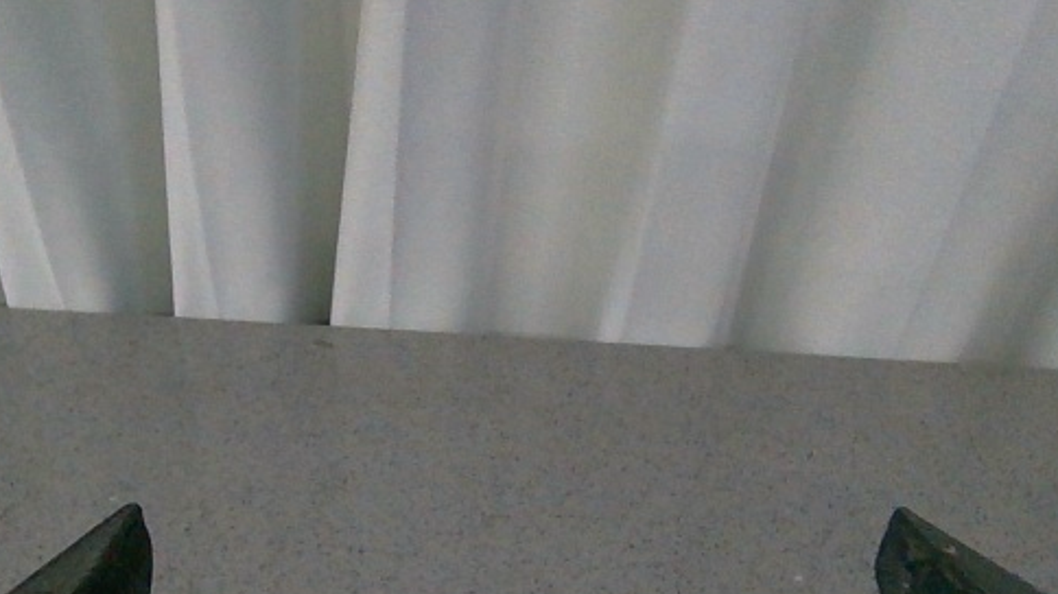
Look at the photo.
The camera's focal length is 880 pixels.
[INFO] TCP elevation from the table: 10.1 inches
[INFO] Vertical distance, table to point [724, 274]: 2.5 inches
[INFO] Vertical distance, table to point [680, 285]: 2.1 inches
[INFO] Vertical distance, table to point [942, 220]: 4.6 inches
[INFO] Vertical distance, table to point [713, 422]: 0.0 inches
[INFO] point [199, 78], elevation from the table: 7.7 inches
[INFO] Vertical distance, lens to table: 12.9 inches
